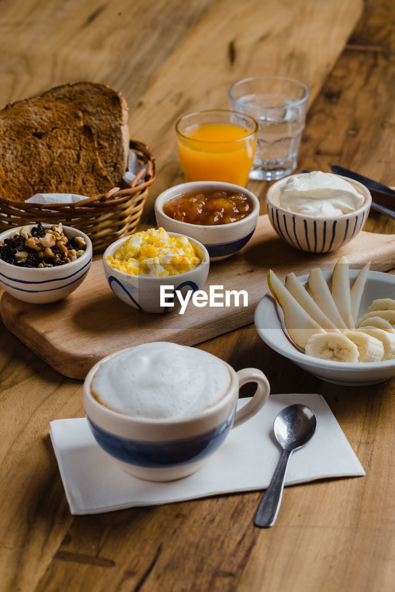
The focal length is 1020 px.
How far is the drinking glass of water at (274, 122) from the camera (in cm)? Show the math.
Edges: (268, 76), (268, 180)
Real span ≈ 10.9 cm
Span in the image = 180 - 76 = 104 px
Distance from the camera = focal length × real span / span in the image = 1020 × 10.9 / 104 = 106.9 cm
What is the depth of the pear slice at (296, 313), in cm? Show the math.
Edges: (269, 270), (324, 332)
Real span ≈ 6.2 cm
Span in the image = √((324 - 269)² + (332 - 270)²) = 83 px
Distance from the camera = focal length × real span / span in the image = 1020 × 6.2 / 83 = 76.2 cm
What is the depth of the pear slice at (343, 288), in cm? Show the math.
Edges: (341, 257), (349, 329)
Real span ≈ 5.7 cm
Span in the image = √((349 - 341)² + (329 - 257)²) = 72 px
Distance from the camera = focal length × real span / span in the image = 1020 × 5.7 / 72 = 80.8 cm
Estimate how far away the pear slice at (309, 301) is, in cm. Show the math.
Edges: (286, 276), (328, 329)
Real span ≈ 5.3 cm
Span in the image = √((328 - 286)² + (329 - 276)²) = 68 px
Distance from the camera = focal length × real span / span in the image = 1020 × 5.3 / 68 = 79.5 cm
